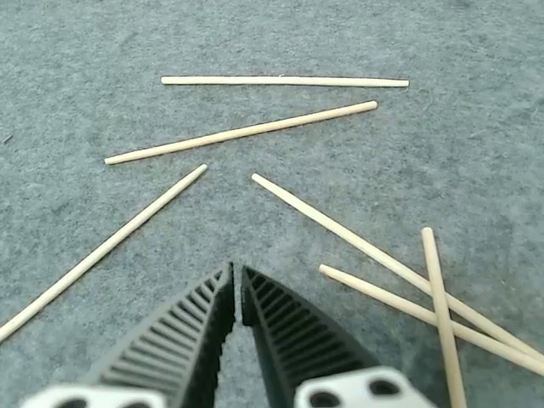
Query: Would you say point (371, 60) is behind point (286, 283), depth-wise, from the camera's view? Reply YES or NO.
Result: YES
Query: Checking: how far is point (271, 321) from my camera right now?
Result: 9.8cm
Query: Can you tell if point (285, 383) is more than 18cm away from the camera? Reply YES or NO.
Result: NO
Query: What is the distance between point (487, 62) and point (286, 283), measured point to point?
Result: 17.8cm
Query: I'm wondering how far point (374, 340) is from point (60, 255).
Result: 14.1cm
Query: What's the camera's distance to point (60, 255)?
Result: 17.5cm
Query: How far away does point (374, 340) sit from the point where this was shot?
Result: 15.6cm
